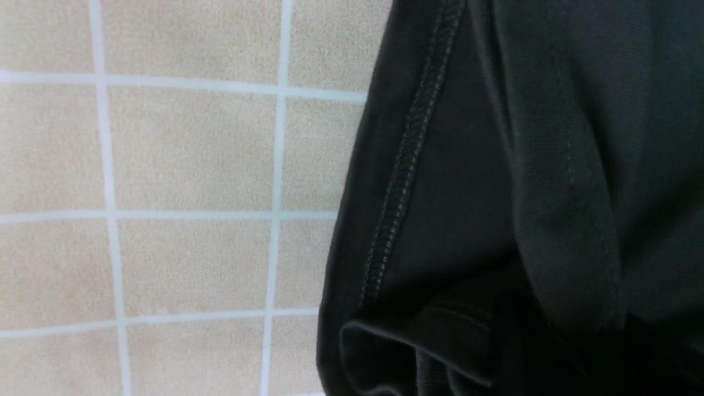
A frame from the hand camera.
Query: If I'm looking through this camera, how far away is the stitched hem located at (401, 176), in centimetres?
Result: The camera is 12.6cm from the stitched hem located at (401, 176).
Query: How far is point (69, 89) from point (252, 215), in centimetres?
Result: It comes to 5.9cm.
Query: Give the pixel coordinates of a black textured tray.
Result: There isn't a black textured tray in this view.
